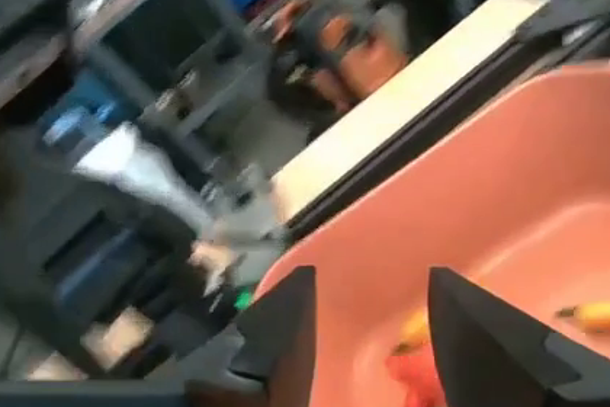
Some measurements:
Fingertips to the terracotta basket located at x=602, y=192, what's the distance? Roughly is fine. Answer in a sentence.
From the end effector fingertips to the terracotta basket it is 191 mm.

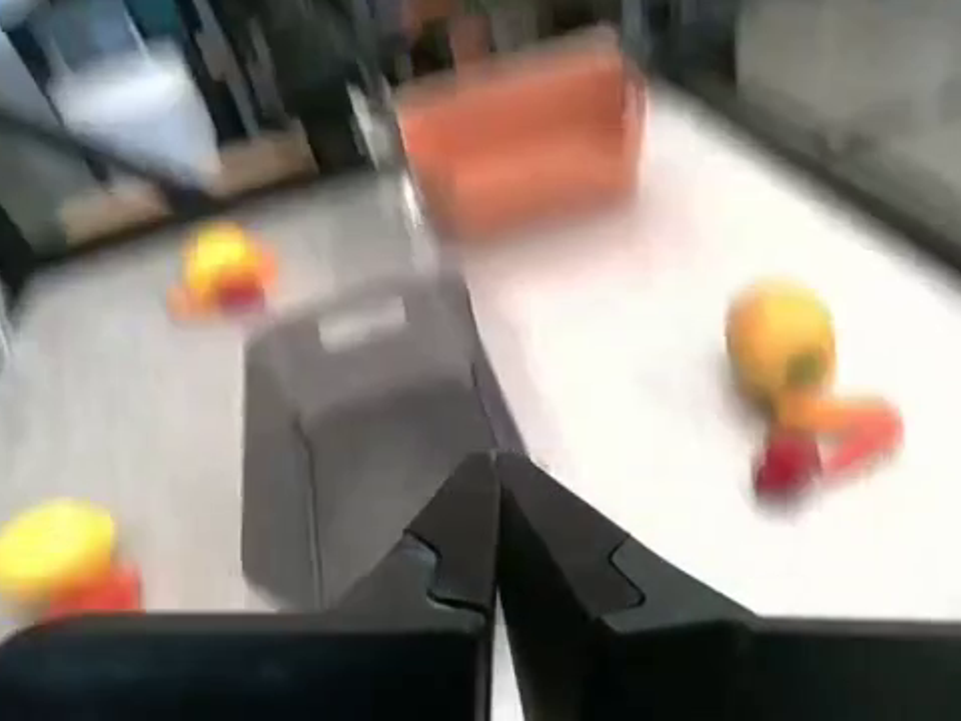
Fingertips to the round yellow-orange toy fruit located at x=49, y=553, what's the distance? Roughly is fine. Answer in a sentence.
From the end effector fingertips to the round yellow-orange toy fruit located at x=49, y=553 it is 346 mm.

